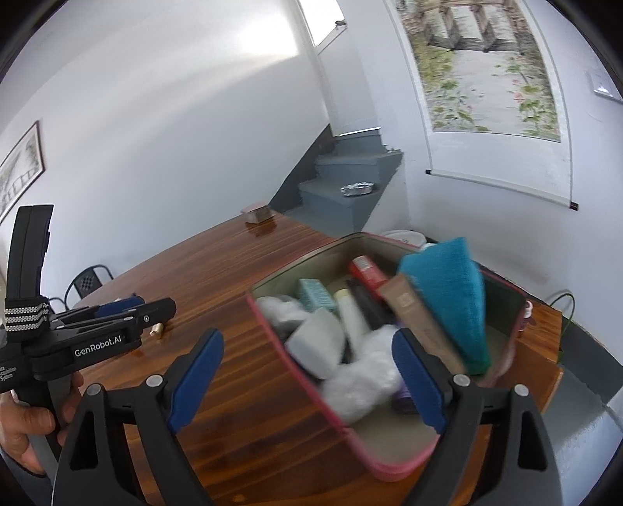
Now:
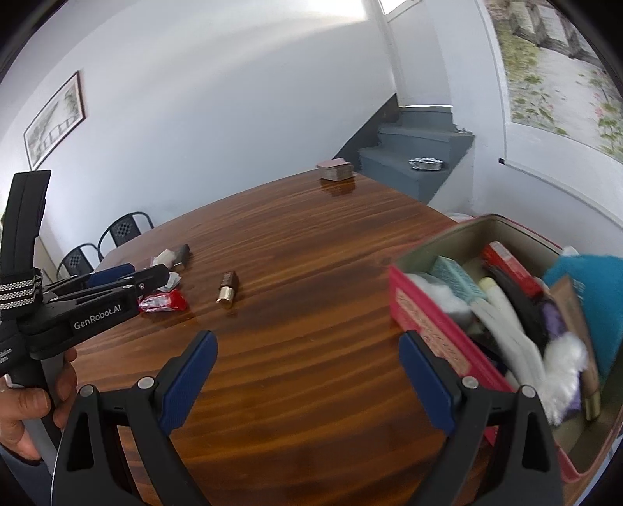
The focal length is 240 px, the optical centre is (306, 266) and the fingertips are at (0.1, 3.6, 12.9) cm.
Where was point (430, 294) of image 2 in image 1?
[271, 312]
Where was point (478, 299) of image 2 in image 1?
[318, 309]
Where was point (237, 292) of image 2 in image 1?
[166, 325]
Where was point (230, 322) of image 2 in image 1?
[161, 347]
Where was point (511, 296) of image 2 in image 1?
[362, 301]
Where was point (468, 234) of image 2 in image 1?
[332, 254]
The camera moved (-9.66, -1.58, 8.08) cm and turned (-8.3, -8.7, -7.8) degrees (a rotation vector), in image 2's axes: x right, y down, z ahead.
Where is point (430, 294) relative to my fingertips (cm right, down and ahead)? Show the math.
Match in image 1: (271, 312)
Lens distortion: too large to triangulate
Depth ≈ 17.4 cm
Right of the camera ≈ 10.0 cm
Down from the camera ≈ 2.3 cm
Offset = (right, down, depth) − fingertips = (10.0, 2.3, 17.4) − (0.1, 3.6, 12.9) = (9.9, -1.3, 4.5) cm
Between the fingers? no
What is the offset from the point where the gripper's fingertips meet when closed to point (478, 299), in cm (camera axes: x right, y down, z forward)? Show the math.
Match in image 1: (318, 309)
Lens distortion: too large to triangulate
Depth ≈ 16.3 cm
Right of the camera ≈ 14.5 cm
Down from the camera ≈ 2.8 cm
Offset = (right, down, depth) − fingertips = (14.5, 2.8, 16.3) − (0.1, 3.6, 12.9) = (14.4, -0.8, 3.4) cm
Between the fingers? no
